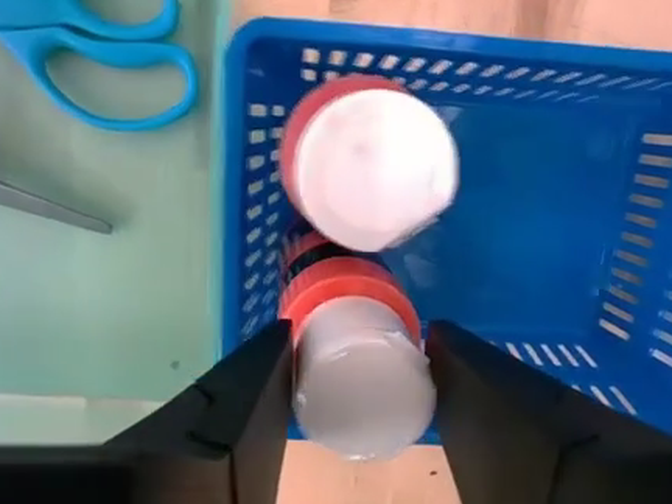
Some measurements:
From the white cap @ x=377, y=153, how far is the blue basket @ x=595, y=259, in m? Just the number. 0.150
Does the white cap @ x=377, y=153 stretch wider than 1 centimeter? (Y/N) Y.
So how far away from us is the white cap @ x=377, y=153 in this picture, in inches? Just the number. 3.2
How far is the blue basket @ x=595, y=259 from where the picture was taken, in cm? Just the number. 19.3
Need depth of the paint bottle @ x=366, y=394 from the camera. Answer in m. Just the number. 0.093
